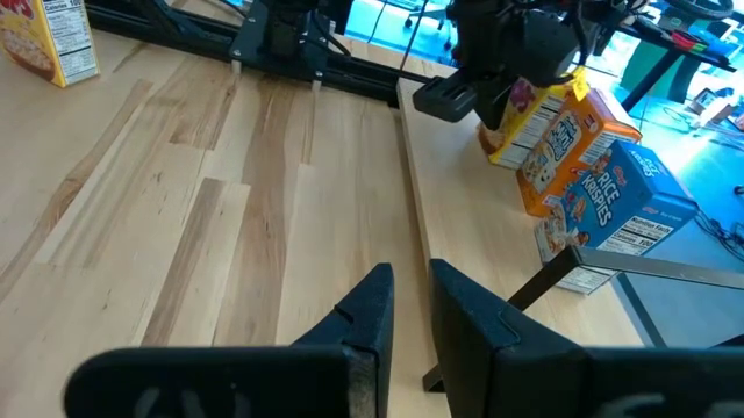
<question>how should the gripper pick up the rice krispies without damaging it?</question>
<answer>grip it gently across its narrow sides so the thin cardboard doesn't get crushed.</answer>
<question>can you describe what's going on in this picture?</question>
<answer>a dark two-fingered gripper is reaching out over a wooden work surface. several small cereal boxes stand around it, including a blue one and an orange one on the right, with black robot hardware and a metal frame nearby. a blue-tinted room with cables on the floor shows in the background.</answer>
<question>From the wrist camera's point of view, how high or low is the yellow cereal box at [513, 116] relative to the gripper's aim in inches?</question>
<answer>It's 0.2 in up.</answer>
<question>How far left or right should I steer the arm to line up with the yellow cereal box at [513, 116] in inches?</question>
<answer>For the yellow cereal box at [513, 116]: 5.5 in right.</answer>
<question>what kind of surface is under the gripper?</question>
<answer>a light wooden tabletop</answer>
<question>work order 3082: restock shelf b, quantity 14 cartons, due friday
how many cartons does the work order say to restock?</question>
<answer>the work order says to restock 14 cartons.</answer>
